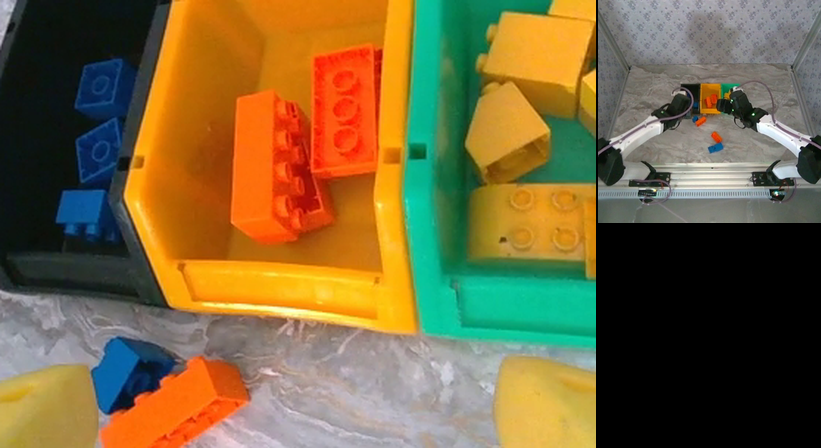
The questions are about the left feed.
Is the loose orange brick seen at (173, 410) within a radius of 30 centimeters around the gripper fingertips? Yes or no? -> Yes
